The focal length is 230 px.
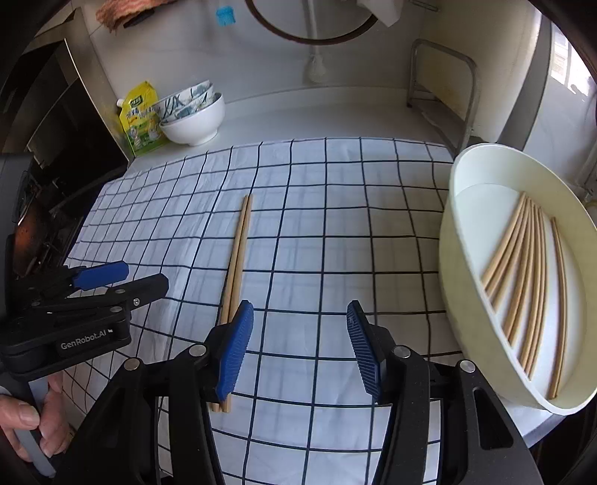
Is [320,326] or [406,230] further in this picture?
[406,230]

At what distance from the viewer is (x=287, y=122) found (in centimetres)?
37.6

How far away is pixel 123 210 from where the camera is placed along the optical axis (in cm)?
31.6

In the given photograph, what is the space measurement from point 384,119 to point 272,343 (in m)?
0.406

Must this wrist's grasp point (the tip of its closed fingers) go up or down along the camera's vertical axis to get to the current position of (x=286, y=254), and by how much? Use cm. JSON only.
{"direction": "up", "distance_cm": 3.6}

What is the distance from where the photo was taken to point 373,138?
26.8 cm

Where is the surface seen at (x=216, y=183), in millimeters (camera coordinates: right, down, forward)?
(-117, -100, 296)

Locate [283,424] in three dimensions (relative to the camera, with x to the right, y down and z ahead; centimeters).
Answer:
(-1.3, 13.2, 14.2)

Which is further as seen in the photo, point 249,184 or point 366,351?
point 249,184

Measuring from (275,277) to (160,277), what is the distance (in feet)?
0.340

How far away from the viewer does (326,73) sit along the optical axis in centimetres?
34.1

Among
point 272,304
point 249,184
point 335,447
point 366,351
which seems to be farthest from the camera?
point 249,184

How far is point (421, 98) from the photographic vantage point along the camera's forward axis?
13.85 inches

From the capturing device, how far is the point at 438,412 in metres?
0.126

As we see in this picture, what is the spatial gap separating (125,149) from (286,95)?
40.6 centimetres

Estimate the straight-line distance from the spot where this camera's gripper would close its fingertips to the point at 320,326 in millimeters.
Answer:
60

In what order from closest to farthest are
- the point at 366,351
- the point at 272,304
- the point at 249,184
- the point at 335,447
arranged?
the point at 366,351
the point at 335,447
the point at 272,304
the point at 249,184

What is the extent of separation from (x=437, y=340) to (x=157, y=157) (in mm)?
575

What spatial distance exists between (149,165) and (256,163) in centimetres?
29.0

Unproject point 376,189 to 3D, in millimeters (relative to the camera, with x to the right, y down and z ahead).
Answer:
(90, -77, 252)

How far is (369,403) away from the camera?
142mm

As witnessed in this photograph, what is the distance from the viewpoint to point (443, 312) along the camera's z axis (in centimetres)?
16.8

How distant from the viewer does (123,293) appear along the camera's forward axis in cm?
10.5

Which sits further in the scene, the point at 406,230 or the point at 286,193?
the point at 286,193

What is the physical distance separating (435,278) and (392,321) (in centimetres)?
6.0

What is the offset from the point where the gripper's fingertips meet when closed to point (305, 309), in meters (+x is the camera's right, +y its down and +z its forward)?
(0.004, 0.011, 0.063)

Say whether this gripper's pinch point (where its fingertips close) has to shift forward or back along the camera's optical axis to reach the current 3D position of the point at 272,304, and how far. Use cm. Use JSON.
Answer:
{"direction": "forward", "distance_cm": 6.9}
